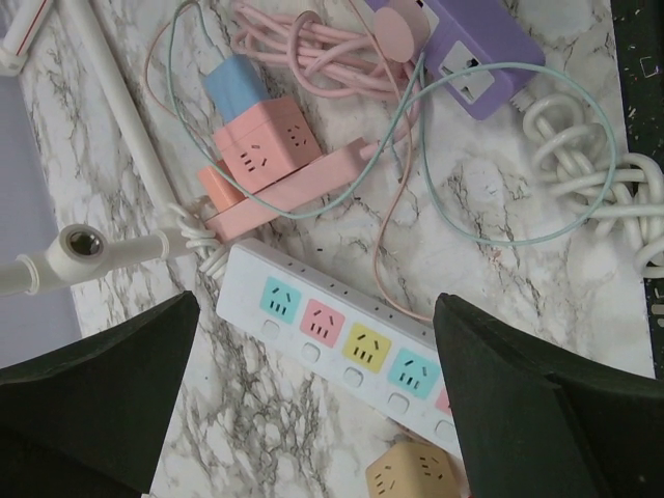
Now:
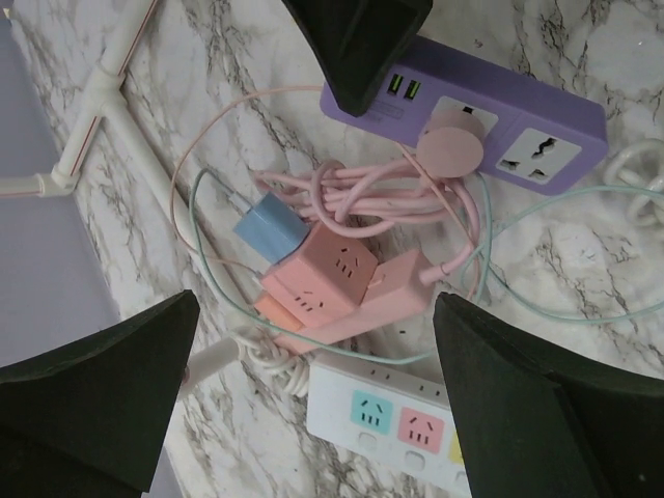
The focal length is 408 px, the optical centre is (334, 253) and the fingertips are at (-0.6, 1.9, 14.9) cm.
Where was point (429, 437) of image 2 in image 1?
[328, 331]
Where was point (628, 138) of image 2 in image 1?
[547, 87]
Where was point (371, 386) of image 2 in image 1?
[286, 274]
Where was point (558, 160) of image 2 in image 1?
[479, 84]
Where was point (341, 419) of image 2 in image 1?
[251, 304]
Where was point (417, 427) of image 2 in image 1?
[319, 320]
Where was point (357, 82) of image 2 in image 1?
out of view
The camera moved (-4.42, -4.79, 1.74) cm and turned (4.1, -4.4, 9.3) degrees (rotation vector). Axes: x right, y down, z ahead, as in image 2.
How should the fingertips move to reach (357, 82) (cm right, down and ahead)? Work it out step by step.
Match in image 1: out of view, so can't triangulate
Estimated depth ~ 20.3 cm
Right of the camera = (x - centre x) * depth / focal length = (357 - 334) * 20.3 / 408 = 1.1 cm
Down from the camera = (y - centre y) * depth / focal length = (82 - 253) * 20.3 / 408 = -8.5 cm
From the fingertips = (right, down, depth) - fingertips = (1.1, -8.5, 20.3) - (-0.6, 1.9, 14.9) = (1.7, -10.4, 5.4) cm
If I closed now, would that point be between the fingertips? no
